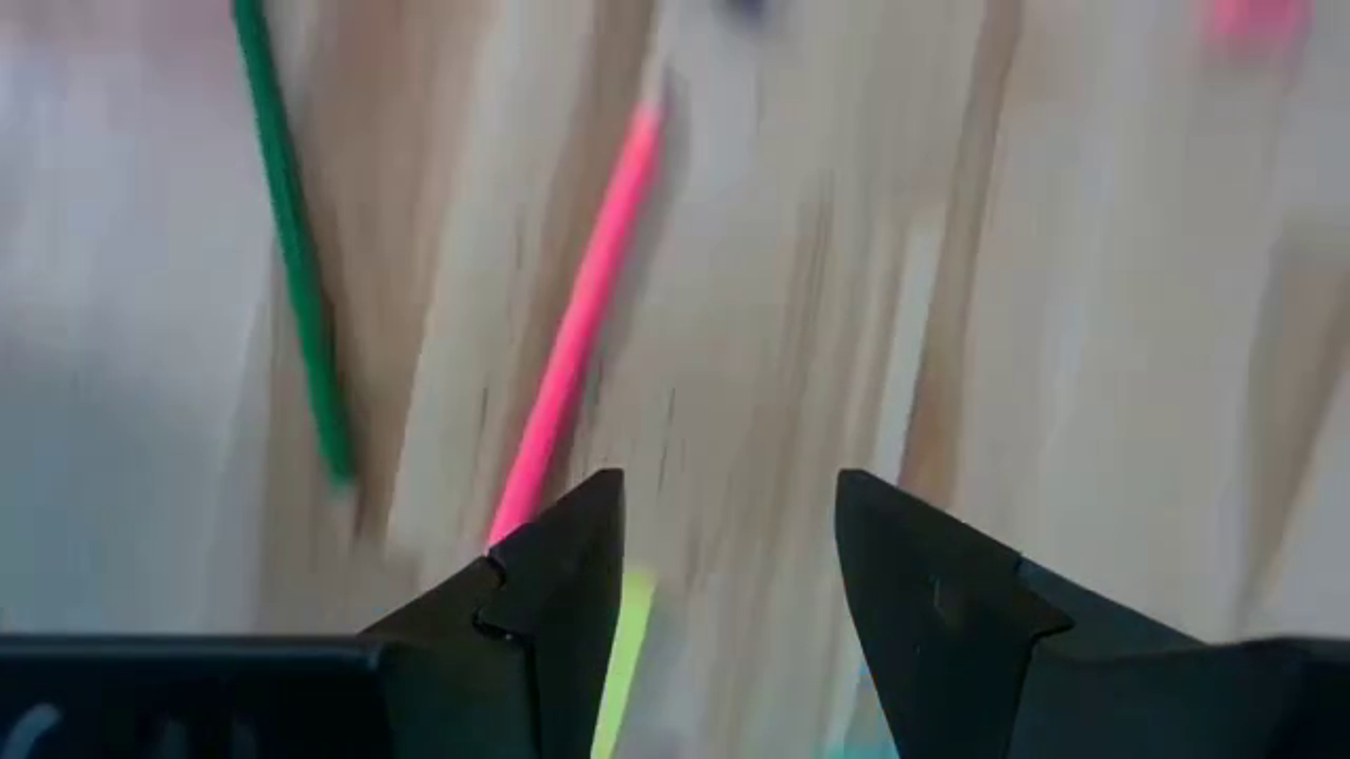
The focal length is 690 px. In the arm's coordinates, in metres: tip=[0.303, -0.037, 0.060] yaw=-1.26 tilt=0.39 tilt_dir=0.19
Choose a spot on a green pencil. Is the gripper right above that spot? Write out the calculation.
Green pencil: at (296, 254)
Where the gripper would land: (705, 466)
Gap right in the image ≈ -0.107 m
Gap up in the image ≈ 0.056 m
Image right, in the arm's axes = (cos(yaw), sin(yaw)) = (cos(-1.26), sin(-1.26)) = (0.306, -0.952)
Image up, in the arm's axes = (-sin(yaw), cos(yaw)) = (0.952, 0.306)
Move = gap right · image right + gap up · image up = -0.107 · (0.306, -0.952) + 0.056 · (0.952, 0.306) = (0.021, 0.119) m
New position = tip + move = (0.303, -0.037) + (0.021, 0.119) = (0.324, 0.082) m
Length of the move = √(0.021² + 0.119²) = 0.121 m
Lined up (within 0.02 m)? 0.121 ≥ 0.02, so no
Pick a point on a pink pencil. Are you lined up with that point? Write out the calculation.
Pink pencil: at (581, 317)
Where the gripper would land: (705, 466)
Gap right in the image ≈ -0.033 m
Gap up in the image ≈ 0.040 m
Image right, in the arm's axes = (cos(yaw), sin(yaw)) = (cos(-1.26), sin(-1.26)) = (0.306, -0.952)
Image up, in the arm's axes = (-sin(yaw), cos(yaw)) = (0.952, 0.306)
Move = gap right · image right + gap up · image up = -0.033 · (0.306, -0.952) + 0.040 · (0.952, 0.306) = (0.028, 0.044) m
New position = tip + move = (0.303, -0.037) + (0.028, 0.044) = (0.331, 0.007) m
Length of the move = √(0.028² + 0.044²) = 0.052 m
Lined up (within 0.02 m)? 0.052 ≥ 0.02, so no
